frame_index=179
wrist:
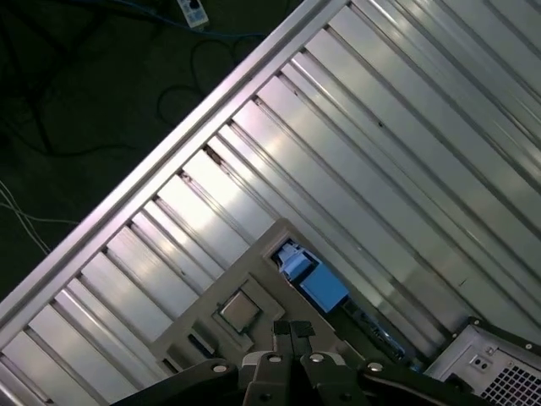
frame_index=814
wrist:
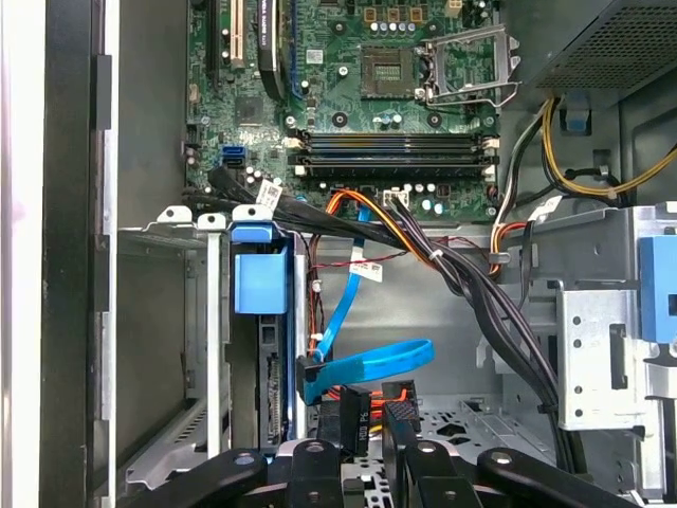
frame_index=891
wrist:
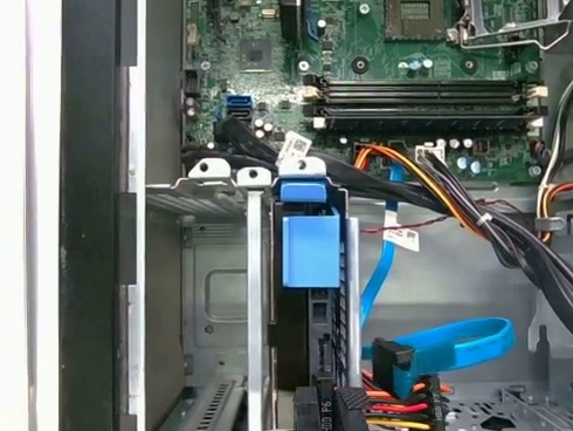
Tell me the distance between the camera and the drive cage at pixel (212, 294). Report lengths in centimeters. 32.3 centimetres
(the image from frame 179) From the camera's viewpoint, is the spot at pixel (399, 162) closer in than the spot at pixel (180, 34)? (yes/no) yes
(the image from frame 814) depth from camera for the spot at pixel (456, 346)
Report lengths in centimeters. 34.2 centimetres
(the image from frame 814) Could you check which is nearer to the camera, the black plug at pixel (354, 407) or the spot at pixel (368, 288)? the black plug at pixel (354, 407)
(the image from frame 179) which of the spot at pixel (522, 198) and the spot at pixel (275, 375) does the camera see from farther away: the spot at pixel (522, 198)
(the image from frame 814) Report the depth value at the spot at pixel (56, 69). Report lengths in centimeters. 16.8 centimetres
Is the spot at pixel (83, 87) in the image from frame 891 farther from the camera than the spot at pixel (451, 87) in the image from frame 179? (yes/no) no
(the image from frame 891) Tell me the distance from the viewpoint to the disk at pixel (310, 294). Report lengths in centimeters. 17.3 centimetres
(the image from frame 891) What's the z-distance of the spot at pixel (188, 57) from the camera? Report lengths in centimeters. 31.8 centimetres
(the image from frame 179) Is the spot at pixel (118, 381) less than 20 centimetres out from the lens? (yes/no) no
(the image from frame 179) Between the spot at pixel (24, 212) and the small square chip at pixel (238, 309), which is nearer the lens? the small square chip at pixel (238, 309)
